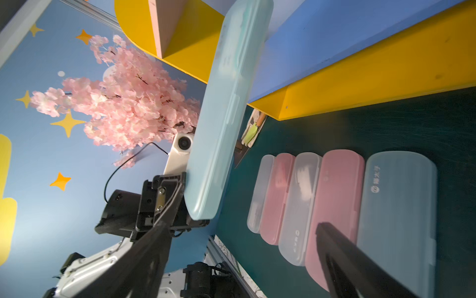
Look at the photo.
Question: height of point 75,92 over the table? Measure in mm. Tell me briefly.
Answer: Measured up from the table, point 75,92 is at 584 mm.

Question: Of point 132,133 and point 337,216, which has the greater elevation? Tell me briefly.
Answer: The one that's higher is point 132,133.

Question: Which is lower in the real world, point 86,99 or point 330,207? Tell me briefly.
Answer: Of point 86,99 and point 330,207, point 330,207 is lower.

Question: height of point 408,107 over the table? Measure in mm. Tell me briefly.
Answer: Relative to the table, the height of point 408,107 is 0 mm.

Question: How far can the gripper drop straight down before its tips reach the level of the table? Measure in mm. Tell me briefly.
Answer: The fingertips are 254 mm off the table.

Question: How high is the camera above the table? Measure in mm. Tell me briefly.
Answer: The camera is 306 mm above the table.

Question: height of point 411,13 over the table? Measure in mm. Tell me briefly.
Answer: Relative to the table, the height of point 411,13 is 141 mm.

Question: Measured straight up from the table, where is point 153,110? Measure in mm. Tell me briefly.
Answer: Measured up from the table, point 153,110 is at 386 mm.

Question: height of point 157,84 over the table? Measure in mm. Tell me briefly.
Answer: Point 157,84 is 411 mm above the table.

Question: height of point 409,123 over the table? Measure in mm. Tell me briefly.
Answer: Relative to the table, the height of point 409,123 is 0 mm.

